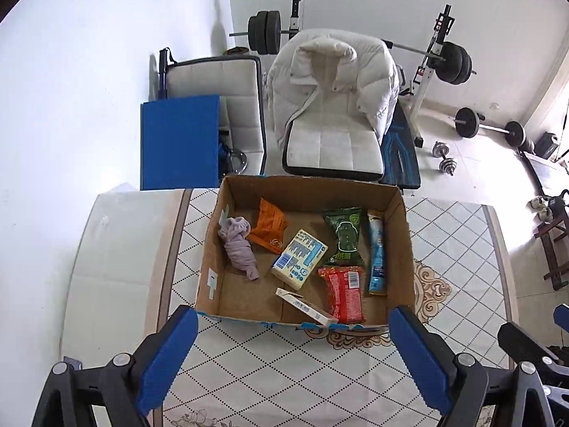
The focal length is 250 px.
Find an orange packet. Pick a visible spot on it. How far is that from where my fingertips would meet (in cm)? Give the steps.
Where the fingertips would meet: at (293, 299), depth ≈ 13.1 cm
Orange packet: at (266, 234), depth ≈ 46.6 cm
Forward = object depth − fingertip depth = 46.6 − 13.1 = 33.5 cm
Right of the fingertips ≈ -5.1 cm
Down from the fingertips ≈ -3.4 cm
Straight-line distance = √(forward² + right² + down²) = √(33.5² + (-5.1)² + (-3.4)²) = 34.1 cm
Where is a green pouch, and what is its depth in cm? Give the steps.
Location: (343, 220)
Edges: (342, 208), (345, 266)
Apparent size = √((345 − 342)² + (266 − 208)²) = 58 px
Actual size ≈ 11.4 cm
Depth = focal length × actual size ÷ apparent size = 250 × 11.4 ÷ 58 = 49.1 cm
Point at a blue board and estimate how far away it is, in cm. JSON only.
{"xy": [180, 127], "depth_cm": 77.8}
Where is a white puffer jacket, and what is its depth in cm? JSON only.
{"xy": [302, 70], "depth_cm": 92.1}
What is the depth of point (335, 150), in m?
1.041
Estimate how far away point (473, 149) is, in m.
1.730
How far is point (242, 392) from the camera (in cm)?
38.5
